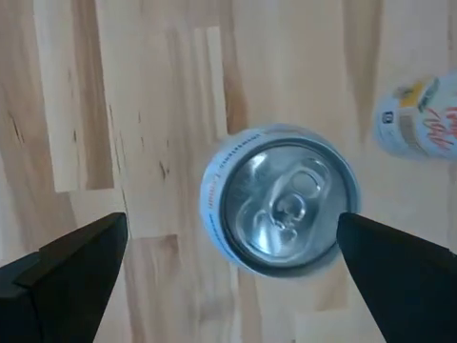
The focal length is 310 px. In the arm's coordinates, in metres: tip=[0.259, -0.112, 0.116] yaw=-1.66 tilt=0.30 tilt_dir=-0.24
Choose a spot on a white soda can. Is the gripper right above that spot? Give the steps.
White soda can: at (442, 115)
Going straight down, the gripper lands at: (234, 223)
Offset right in the image ≈ 0.123 m
Offset up in the image ≈ 0.047 m
Image right, in the arm's axes = (cos(yaw), sin(yaw)) = (cos(-1.66), sin(-1.66)) = (-0.089, -0.996)
Image up, in the arm's axes = (-sin(yaw), cos(yaw)) = (0.996, -0.089)
Move = offset right × image right + offset up × image up = 0.123 × (-0.089, -0.996) + 0.047 × (0.996, -0.089) = (0.036, -0.127) m
Target = tip + move = (0.259, -0.112) + (0.036, -0.127) = (0.295, -0.239) m
Length of the move = √(0.036² + (-0.127)²) = 0.132 m
Lined up (within 0.02 m)? 0.132 ≥ 0.02, so no
